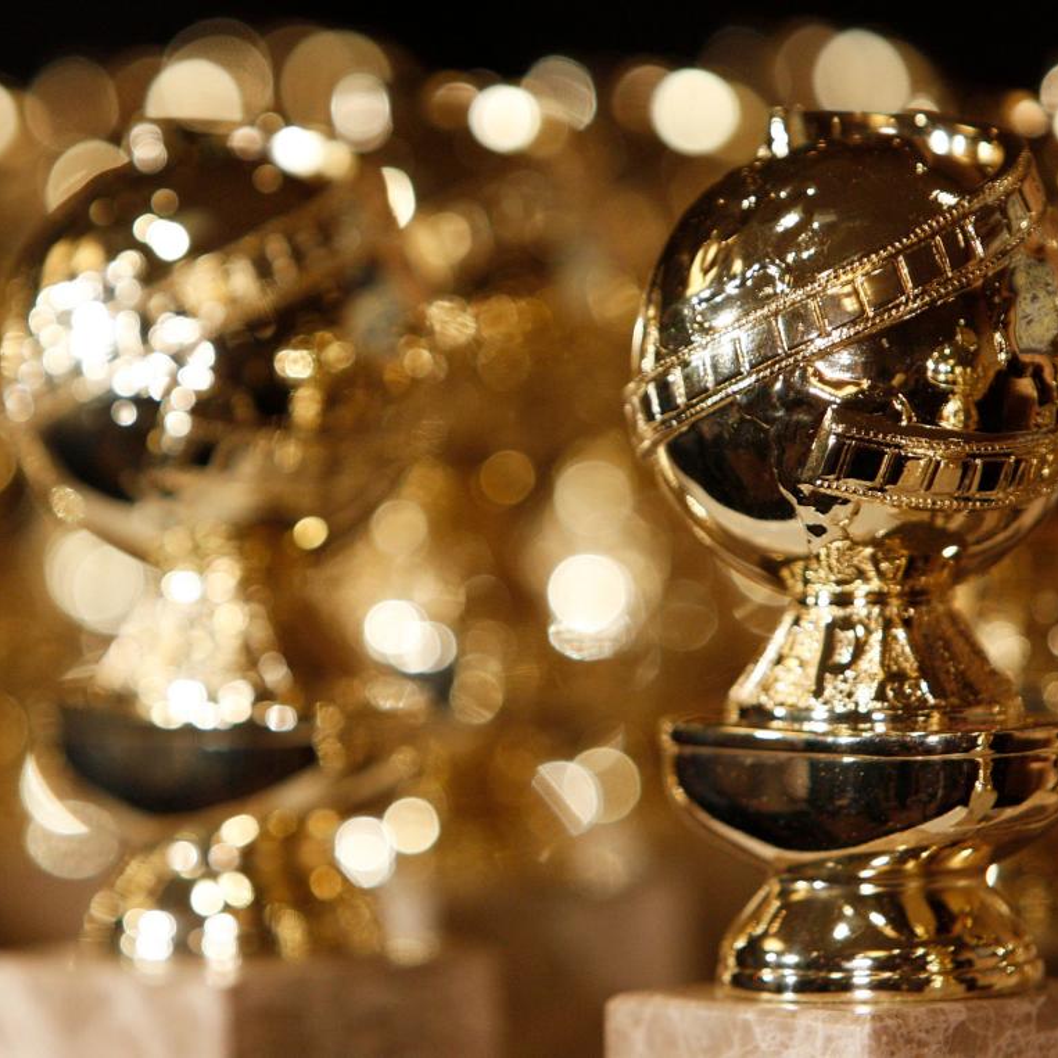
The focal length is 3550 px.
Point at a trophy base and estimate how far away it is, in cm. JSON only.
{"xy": [875, 852], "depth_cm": 62.1}
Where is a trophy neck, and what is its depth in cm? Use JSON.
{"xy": [874, 666], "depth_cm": 62.9}
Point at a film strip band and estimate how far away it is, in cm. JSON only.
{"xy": [843, 307], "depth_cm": 60.2}
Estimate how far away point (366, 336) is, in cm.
71.8
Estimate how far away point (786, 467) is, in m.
0.61
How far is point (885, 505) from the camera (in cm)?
61.1
